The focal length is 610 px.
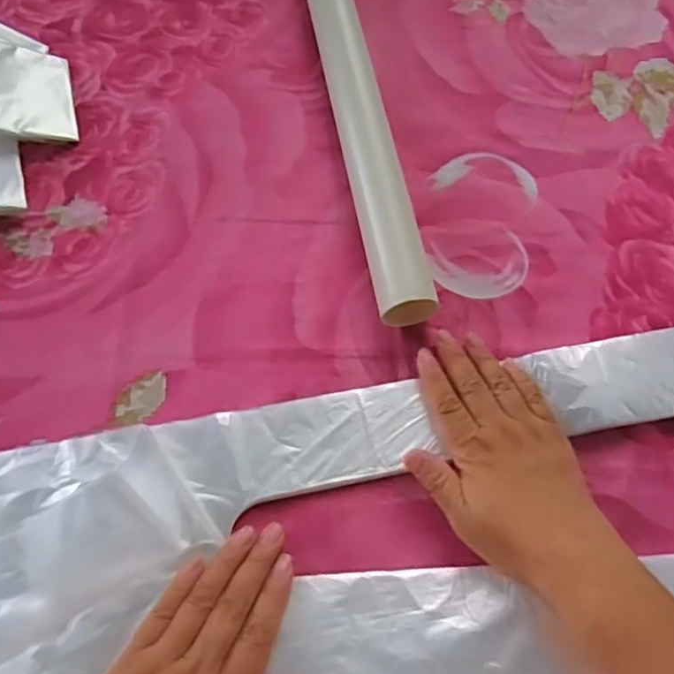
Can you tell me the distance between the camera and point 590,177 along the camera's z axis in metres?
0.46

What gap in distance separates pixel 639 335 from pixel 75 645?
37.5 cm

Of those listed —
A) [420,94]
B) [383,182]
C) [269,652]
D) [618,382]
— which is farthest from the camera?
[420,94]

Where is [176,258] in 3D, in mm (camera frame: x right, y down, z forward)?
(-112, -56, 433)

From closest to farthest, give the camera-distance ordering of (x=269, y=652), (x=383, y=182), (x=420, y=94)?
(x=269, y=652) < (x=383, y=182) < (x=420, y=94)

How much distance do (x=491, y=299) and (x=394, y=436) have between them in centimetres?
12.2

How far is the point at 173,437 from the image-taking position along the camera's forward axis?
0.37 metres

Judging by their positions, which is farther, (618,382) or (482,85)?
(482,85)

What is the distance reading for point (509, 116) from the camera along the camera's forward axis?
1.585ft

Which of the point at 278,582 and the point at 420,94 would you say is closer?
the point at 278,582

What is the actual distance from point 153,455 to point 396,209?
0.718ft

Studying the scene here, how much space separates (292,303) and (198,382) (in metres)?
0.08

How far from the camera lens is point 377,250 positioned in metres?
0.41

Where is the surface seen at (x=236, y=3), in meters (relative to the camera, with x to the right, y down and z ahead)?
(-0.090, -0.299, 0.530)

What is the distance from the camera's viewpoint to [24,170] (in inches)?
17.63

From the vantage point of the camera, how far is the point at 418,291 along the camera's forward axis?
394mm

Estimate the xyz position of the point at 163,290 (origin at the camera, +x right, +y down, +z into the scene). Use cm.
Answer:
(-11.7, -3.3, 42.3)

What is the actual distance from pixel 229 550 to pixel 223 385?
0.10 meters

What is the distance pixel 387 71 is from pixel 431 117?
5.8 centimetres

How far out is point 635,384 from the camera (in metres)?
0.38

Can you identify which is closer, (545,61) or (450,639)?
(450,639)

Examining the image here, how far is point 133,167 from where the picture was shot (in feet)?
1.51

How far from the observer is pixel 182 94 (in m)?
0.49
